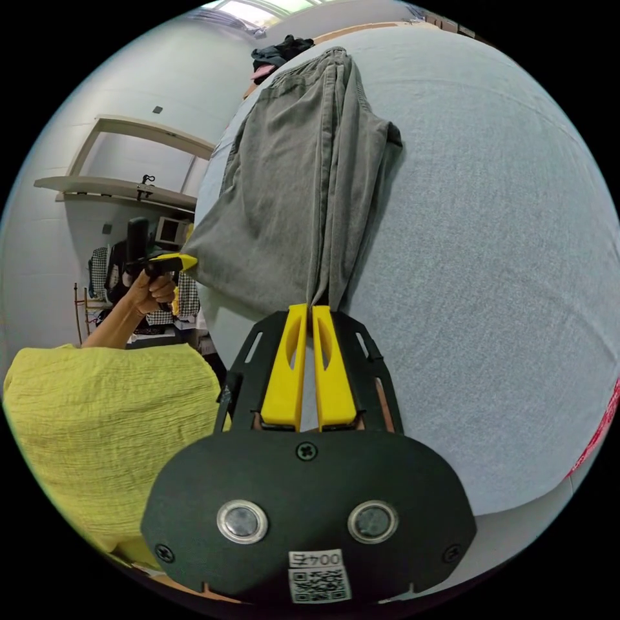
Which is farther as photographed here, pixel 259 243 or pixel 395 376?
pixel 259 243

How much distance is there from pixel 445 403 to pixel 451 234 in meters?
0.213

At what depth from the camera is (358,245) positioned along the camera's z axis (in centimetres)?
23.5

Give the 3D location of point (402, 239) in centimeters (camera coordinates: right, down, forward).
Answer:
(11.9, -9.6, 20.6)

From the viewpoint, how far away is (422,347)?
0.642ft

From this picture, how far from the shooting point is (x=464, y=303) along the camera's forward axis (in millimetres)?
164

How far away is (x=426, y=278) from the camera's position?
7.51 inches

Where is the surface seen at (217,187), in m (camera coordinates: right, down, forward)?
(-0.358, -0.475, 0.525)

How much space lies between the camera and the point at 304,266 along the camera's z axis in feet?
0.921

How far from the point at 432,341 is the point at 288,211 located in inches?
12.20

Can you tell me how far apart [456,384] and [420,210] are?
22.7 centimetres

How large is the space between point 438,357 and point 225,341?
1.488 ft

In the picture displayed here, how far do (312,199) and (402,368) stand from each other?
0.289 metres

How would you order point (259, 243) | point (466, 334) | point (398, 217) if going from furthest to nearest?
point (259, 243) → point (398, 217) → point (466, 334)

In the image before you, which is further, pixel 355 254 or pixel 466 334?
pixel 355 254

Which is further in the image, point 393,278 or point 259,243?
point 259,243

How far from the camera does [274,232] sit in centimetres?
31.5

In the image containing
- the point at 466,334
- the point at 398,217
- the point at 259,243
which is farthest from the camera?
the point at 259,243

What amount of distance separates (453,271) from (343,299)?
0.155 m

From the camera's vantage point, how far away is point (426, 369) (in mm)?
191

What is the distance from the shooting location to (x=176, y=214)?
1.987 metres

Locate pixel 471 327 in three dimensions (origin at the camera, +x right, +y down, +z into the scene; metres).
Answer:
(0.188, 0.017, 0.160)

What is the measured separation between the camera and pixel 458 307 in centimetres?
16.9
